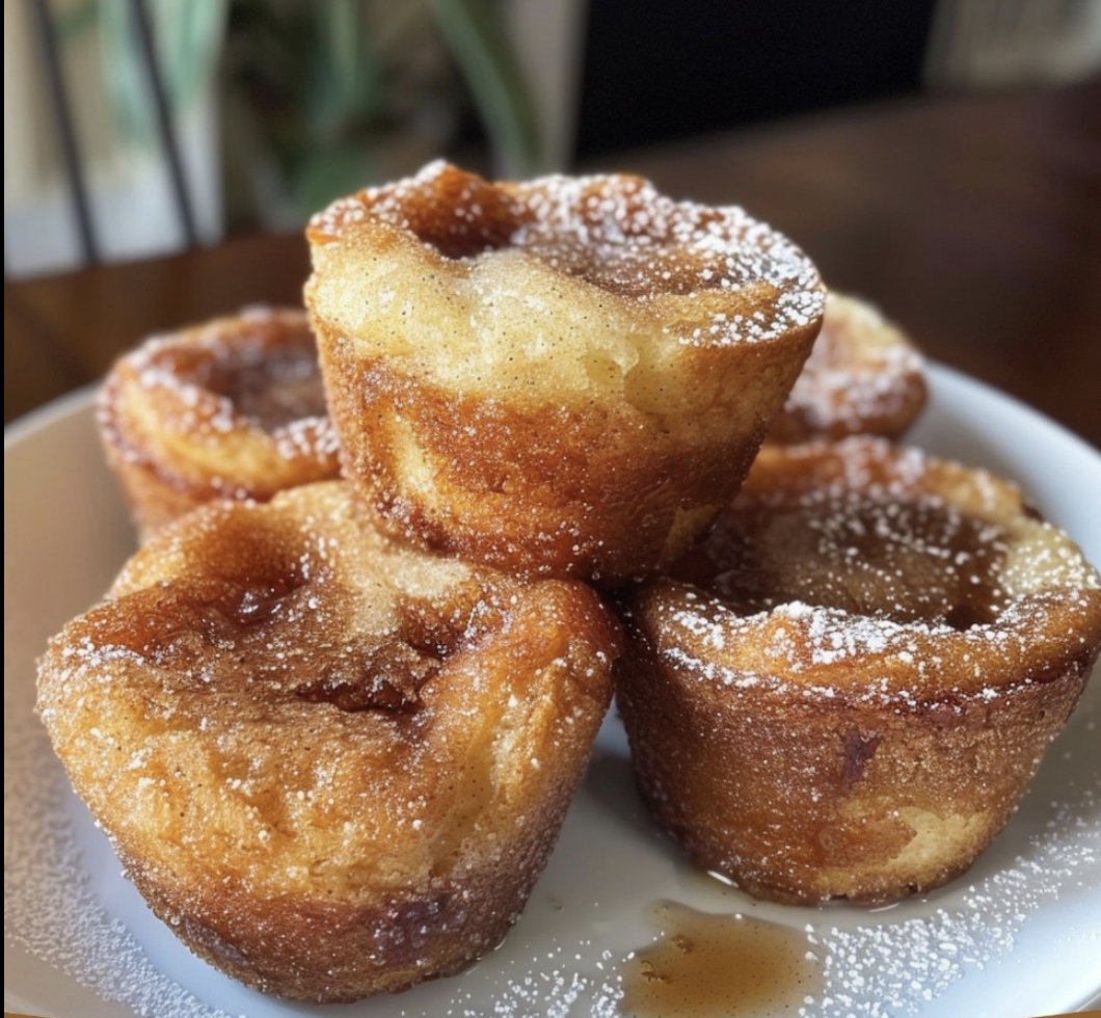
Width-wise, the golden brown muffin seen at [325, 741] comes in at 7 cm.
The golden brown muffin seen at [325, 741] has a depth from the camera of 23 cm.
